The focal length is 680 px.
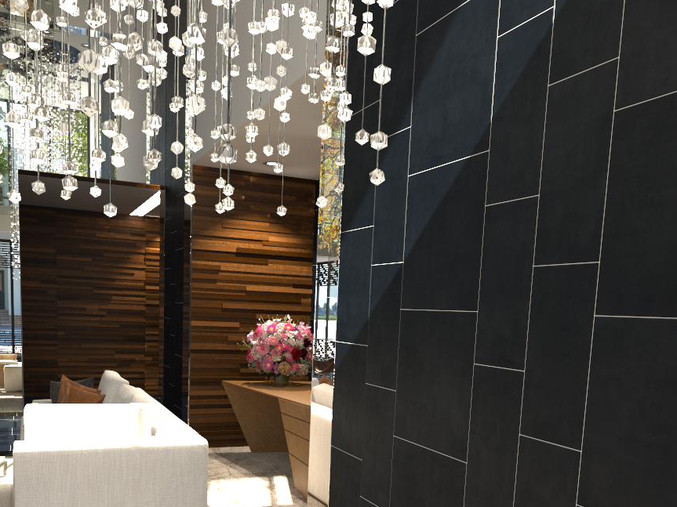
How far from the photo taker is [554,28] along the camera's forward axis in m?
2.27

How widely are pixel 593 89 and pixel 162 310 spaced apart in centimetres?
668

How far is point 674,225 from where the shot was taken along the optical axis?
1.76 meters

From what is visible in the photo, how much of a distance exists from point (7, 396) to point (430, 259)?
6.12 metres

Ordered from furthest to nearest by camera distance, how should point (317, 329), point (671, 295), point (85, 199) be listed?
point (85, 199) > point (317, 329) > point (671, 295)

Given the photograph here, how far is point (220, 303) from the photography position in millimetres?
6849

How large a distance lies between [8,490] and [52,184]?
17.8 feet

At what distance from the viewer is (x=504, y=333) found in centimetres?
230

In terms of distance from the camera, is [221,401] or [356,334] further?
[221,401]

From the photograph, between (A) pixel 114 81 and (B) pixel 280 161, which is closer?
(A) pixel 114 81

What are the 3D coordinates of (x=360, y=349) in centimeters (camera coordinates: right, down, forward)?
(11, 46, 327)

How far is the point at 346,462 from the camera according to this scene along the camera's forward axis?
3310 mm

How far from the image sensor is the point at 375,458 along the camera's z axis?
3.04 meters

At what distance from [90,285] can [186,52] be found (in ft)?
15.0

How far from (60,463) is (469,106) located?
104 inches

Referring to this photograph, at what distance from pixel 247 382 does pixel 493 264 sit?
14.3ft

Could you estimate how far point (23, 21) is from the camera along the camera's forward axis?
22.1ft

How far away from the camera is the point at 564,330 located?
205 cm

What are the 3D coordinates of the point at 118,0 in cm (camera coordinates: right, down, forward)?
(-68, -76, 229)

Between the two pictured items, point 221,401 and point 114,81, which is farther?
point 221,401

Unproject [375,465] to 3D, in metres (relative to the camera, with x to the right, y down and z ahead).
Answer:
(0.17, 0.97, 3.03)

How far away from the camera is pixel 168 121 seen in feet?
26.3

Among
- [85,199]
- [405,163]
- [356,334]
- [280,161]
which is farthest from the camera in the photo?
[85,199]
